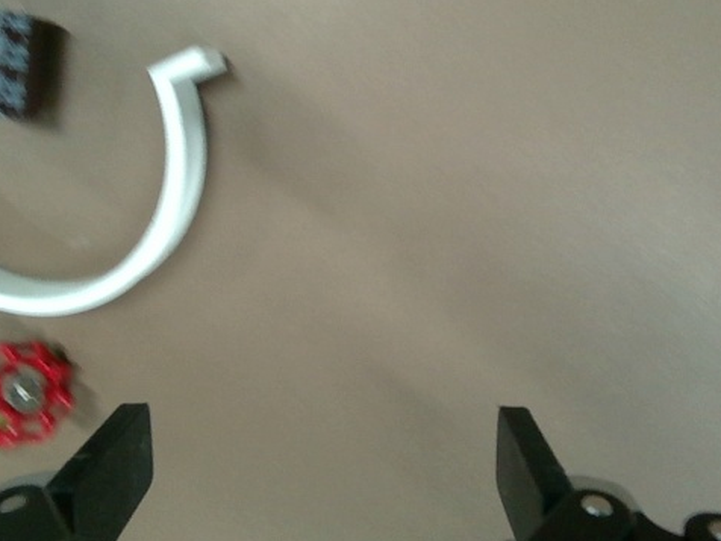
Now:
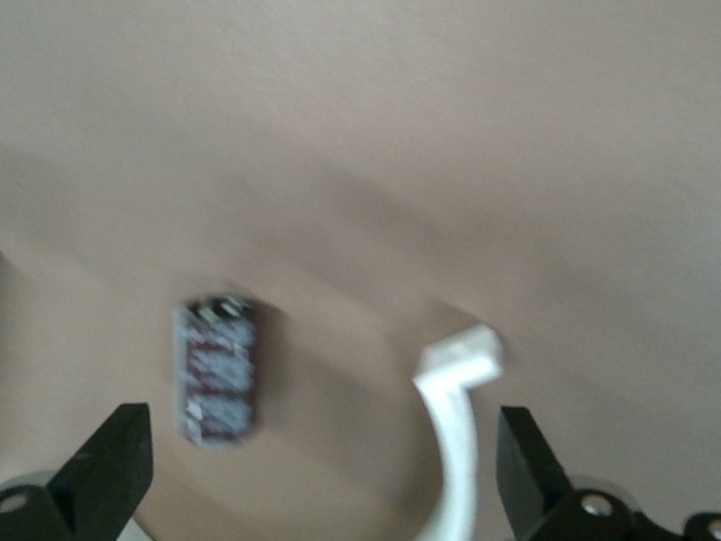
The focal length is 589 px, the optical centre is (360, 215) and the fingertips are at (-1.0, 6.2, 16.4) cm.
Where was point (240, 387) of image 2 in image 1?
[16, 67]
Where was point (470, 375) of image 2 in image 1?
[186, 66]
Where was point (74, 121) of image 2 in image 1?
out of view
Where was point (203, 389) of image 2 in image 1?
out of view
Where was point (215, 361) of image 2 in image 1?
out of view
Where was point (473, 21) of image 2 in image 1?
out of view
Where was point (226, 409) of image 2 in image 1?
[3, 85]
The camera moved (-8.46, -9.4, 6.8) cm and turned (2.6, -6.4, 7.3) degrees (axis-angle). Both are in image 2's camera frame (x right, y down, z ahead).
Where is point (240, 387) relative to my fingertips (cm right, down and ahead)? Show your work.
In image 1: (16, 67)
Lens distortion: small
Without the rotation = (16, 67) rotated by (-2.6, 6.4, -7.3) degrees = (88, 140)
Disparity in y = 140 - 387 = -247 px
Pixels from centre = 140 - 215 = -75 px
Depth = (focal length * move down - pixels from centre * move ahead) / disparity = (589 * (-9.4) - (-75) * 6.8) / (-247) = (-5536.6 - (-510)) / (-247) = -5026.6 / (-247) = 20.4 cm
Right of the camera = (x - centre x) * depth / focal length = (240 - 360) * 20.4 / 589 = -4.2 cm
Down from the camera = (y - centre y) * depth / focal length = (387 - 215) * 20.4 / 589 = 6.0 cm
From the fingertips = (right, down, depth) - fingertips = (-4.2, 6.0, 20.4) - (-1.0, 6.2, 16.4) = (-3.2, -0.2, 4.0) cm
Is that point where the fingertips would close? no
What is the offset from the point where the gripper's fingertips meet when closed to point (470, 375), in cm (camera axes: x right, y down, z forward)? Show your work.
In image 1: (186, 66)
Lens distortion: small
Without the rotation = (186, 66) rotated by (-2.6, 6.4, -7.3) degrees = (242, 116)
Disparity in y = 116 - 375 = -259 px
Pixels from centre = 116 - 215 = -99 px
Depth = (focal length * move down - pixels from centre * move ahead) / disparity = (589 * (-9.4) - (-99) * 6.8) / (-259) = (-5536.6 - (-673.2)) / (-259) = -4863.4 / (-259) = 18.8 cm
Right of the camera = (x - centre x) * depth / focal length = (470 - 360) * 18.8 / 589 = 3.5 cm
Down from the camera = (y - centre y) * depth / focal length = (375 - 215) * 18.8 / 589 = 5.1 cm
From the fingertips = (right, down, depth) - fingertips = (3.5, 5.1, 18.8) - (-1.0, 6.2, 16.4) = (4.5, -1.1, 2.4) cm
Is that point where the fingertips would close? no
